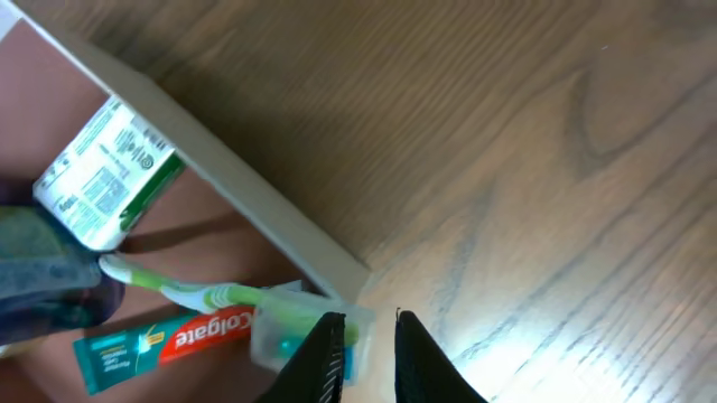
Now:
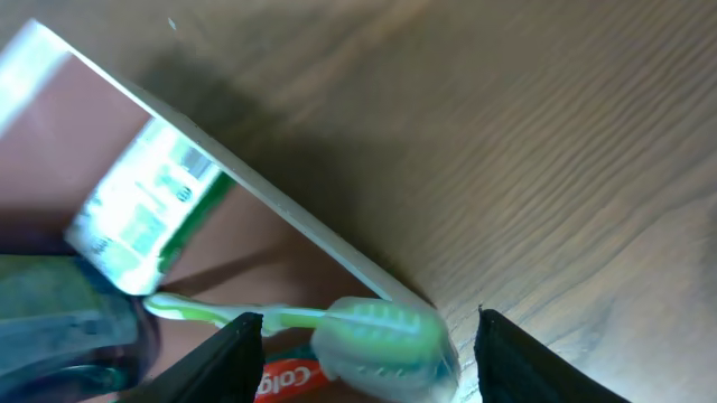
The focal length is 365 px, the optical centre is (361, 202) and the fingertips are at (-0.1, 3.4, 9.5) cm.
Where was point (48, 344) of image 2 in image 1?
[20, 283]
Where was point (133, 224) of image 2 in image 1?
[98, 185]
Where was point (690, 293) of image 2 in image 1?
[556, 161]
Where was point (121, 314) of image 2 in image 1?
[87, 261]
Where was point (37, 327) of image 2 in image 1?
[11, 268]
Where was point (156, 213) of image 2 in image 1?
[119, 177]
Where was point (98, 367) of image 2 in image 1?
[65, 306]
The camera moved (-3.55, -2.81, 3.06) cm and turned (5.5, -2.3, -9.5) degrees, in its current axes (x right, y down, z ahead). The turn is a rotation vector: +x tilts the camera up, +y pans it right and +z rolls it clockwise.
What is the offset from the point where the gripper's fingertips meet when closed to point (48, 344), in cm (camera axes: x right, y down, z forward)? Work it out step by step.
Same point in image 1: (20, 283)
Lens distortion: small
Without the rotation = (20, 283) rotated by (-5.5, 2.3, 9.5) degrees = (29, 261)
Parallax in y = 261 − 344 = -83 px
Pixels from centre = 261 − 202 = 59 px
Depth = (focal length × move down − pixels from centre × move ahead) ÷ parallax = (365 × (-2.81) − 59 × 3.06) ÷ (-83) = (-1025.65 − 180.54) ÷ (-83) = -1206.19 ÷ (-83) = 14.5 cm
Right of the camera ≈ -12.6 cm
Down from the camera ≈ 5.8 cm
From the fingertips = (right, down, depth) − fingertips = (-12.6, 5.8, 14.5) − (-0.1, 3.4, 9.5) = (-12.5, 2.4, 5.0) cm
Would closing now pinch that exact spot? no
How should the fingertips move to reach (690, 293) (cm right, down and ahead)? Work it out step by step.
Same point in image 1: (556, 161)
Lens distortion: small
Without the rotation = (556, 161) rotated by (-5.5, 2.3, 9.5) degrees = (576, 230)
Parallax in x = 576 − 690 = -114 px
Pixels from centre = 576 − 361 = 215 px
Depth = (focal length × move right − pixels from centre × move ahead) ÷ parallax = (365 × (-3.55) − 215 × 3.06) ÷ (-114) = (-1295.75 − 657.9) ÷ (-114) = -1953.65 ÷ (-114) = 17.1 cm
Right of the camera ≈ 15.6 cm
Down from the camera ≈ 4.4 cm
From the fingertips = (right, down, depth) − fingertips = (15.6, 4.4, 17.1) − (-0.1, 3.4, 9.5) = (15.7, 1.0, 7.6) cm
Would closing now pinch that exact spot? no
